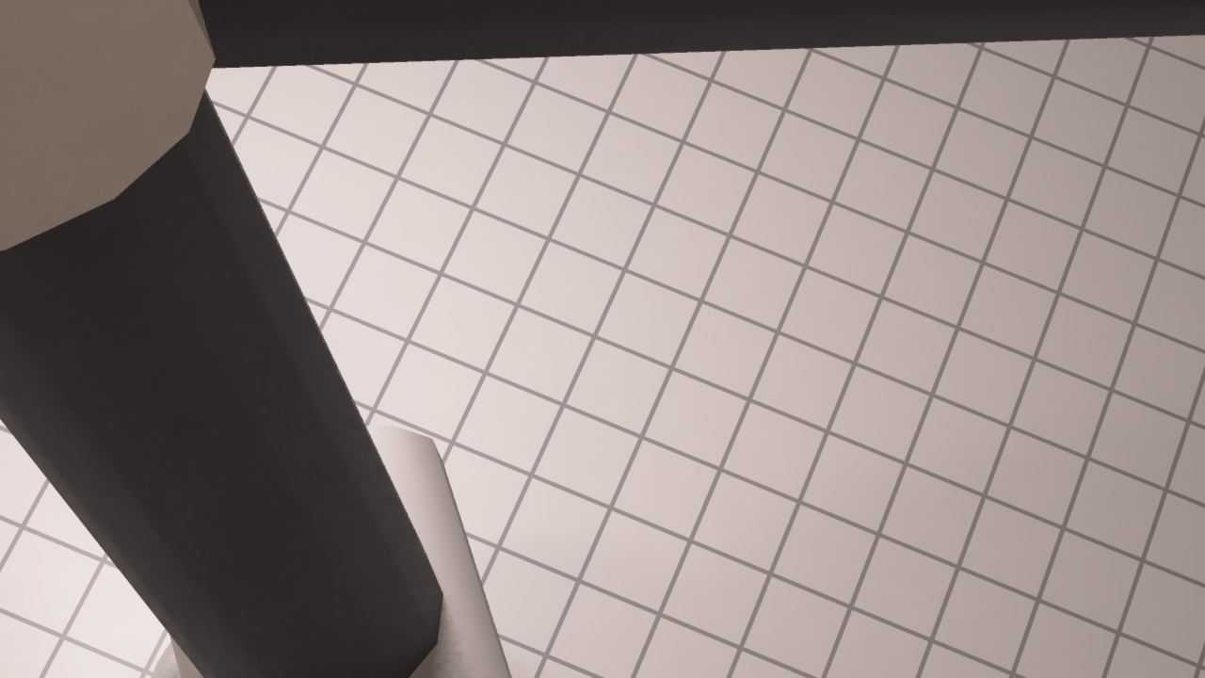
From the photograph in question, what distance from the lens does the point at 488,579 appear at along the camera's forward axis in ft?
3.676

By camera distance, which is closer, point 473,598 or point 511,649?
point 473,598

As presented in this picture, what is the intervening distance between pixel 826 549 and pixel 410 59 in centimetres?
58.6

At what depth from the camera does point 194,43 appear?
1.663 feet

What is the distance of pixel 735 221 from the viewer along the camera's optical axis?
1.207 metres

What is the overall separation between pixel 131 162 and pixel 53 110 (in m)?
0.027

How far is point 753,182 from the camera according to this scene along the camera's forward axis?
1.217m

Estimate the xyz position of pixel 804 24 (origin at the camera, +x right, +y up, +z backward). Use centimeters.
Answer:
(4.5, 6.9, -63.8)

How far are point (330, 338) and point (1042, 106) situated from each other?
330 millimetres

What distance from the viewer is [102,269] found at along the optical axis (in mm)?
607

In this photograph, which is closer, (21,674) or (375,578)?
(375,578)

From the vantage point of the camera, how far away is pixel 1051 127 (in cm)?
124.7

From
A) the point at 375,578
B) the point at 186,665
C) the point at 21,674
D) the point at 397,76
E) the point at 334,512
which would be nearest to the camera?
the point at 334,512

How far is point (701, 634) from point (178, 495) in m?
0.433

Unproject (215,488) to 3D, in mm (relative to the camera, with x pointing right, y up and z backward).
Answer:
(-97, -37, -721)

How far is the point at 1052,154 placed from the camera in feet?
4.070

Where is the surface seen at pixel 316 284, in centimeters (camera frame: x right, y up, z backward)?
(-11.6, 2.2, -117.0)

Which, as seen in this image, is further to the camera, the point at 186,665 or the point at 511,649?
the point at 511,649

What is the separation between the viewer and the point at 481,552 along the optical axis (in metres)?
1.125

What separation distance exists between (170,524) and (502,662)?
236mm

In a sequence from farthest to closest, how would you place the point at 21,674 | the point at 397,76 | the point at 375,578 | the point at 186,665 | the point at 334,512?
the point at 397,76 → the point at 21,674 → the point at 186,665 → the point at 375,578 → the point at 334,512

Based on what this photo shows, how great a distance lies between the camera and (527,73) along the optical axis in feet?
4.029

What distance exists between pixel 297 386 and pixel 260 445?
0.018 m
